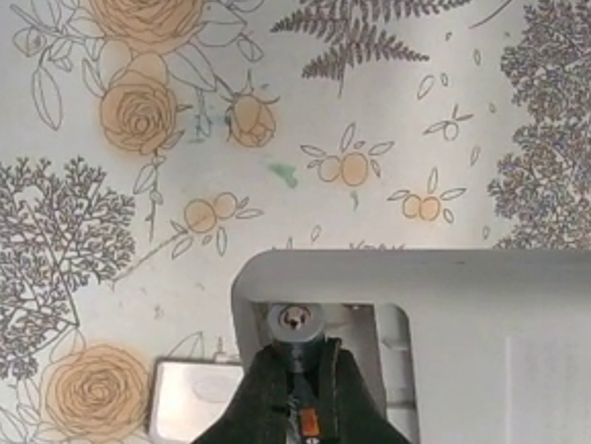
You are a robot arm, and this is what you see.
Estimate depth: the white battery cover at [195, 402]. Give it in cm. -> Approximately 30.8 centimeters.
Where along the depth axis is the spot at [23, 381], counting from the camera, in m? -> Roughly 0.291 meters.
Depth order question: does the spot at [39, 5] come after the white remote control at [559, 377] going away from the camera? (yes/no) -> yes
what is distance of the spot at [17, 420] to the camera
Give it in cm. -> The depth is 29.5 centimeters.
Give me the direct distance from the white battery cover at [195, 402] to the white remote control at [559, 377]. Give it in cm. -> Around 20.1 centimeters, point to point.
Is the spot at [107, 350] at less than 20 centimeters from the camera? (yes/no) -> no
